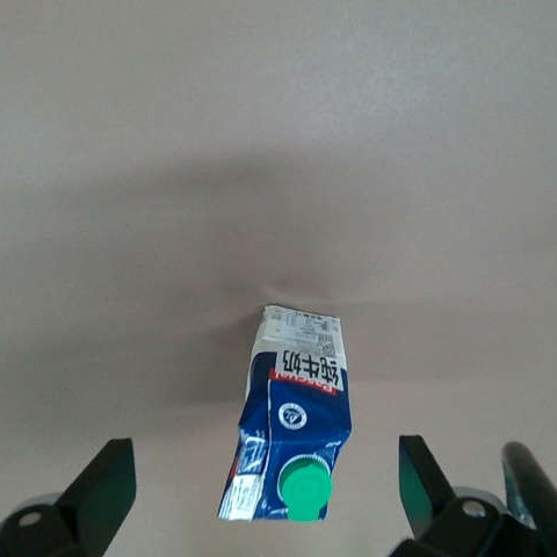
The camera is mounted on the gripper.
(1) If the gripper were to line up with the carton seen at <296, 425>, would it shift left or right?
Solution: I'm going with right.
(2) What distance along the pointing axis separates the jaws from the carton seen at <296, 425> (mm)?
Solution: Something like 106 millimetres.
